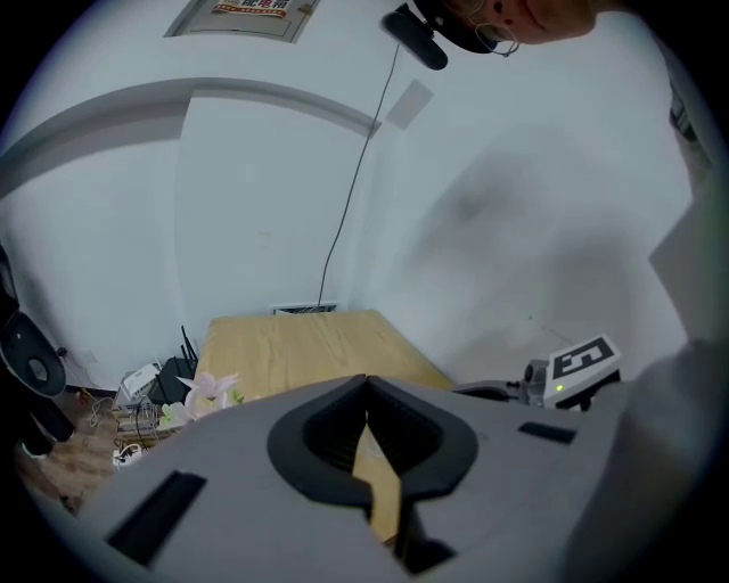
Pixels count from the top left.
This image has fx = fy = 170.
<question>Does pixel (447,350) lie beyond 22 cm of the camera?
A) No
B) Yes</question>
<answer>B</answer>
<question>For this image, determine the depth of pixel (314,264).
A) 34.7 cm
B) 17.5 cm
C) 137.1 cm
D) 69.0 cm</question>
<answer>D</answer>
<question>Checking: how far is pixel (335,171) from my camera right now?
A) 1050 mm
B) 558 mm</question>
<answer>B</answer>
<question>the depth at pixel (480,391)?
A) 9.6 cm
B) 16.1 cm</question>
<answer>B</answer>
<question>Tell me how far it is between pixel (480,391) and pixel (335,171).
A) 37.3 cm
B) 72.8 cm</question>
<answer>B</answer>
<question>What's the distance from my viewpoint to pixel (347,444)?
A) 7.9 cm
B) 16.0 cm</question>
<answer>A</answer>
